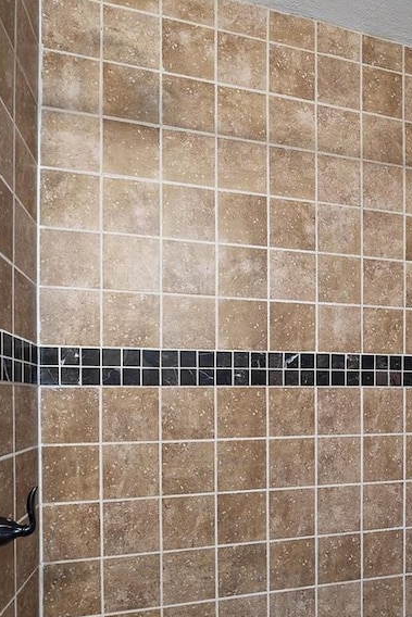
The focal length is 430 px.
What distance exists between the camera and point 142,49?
55.0 inches

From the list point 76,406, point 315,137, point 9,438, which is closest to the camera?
point 9,438

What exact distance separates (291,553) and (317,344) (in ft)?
2.13

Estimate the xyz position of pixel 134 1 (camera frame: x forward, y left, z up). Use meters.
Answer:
(1.42, 0.18, 0.82)

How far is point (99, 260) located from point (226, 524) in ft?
2.72

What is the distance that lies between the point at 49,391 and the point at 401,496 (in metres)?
1.13

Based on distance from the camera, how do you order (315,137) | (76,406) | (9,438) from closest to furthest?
(9,438) → (76,406) → (315,137)

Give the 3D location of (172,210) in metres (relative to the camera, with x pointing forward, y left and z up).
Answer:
(1.33, 0.09, 0.26)

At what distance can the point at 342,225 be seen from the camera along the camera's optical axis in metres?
1.42

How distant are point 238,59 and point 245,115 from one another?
162 millimetres

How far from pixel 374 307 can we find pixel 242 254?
461 mm

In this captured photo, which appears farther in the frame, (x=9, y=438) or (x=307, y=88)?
(x=307, y=88)

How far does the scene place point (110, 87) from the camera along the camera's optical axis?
1.36m

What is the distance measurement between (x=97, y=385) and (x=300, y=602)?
897 mm

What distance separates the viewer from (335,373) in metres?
1.32

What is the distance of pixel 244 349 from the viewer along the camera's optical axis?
1286 millimetres

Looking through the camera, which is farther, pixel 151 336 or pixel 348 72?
pixel 348 72

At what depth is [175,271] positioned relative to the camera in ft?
4.25

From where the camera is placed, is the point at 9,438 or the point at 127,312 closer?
the point at 9,438

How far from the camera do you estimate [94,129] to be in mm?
1333

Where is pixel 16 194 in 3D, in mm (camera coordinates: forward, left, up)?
(1111, 423, 241)

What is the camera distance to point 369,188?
1.46 meters

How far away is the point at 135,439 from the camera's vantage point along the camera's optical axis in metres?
1.19
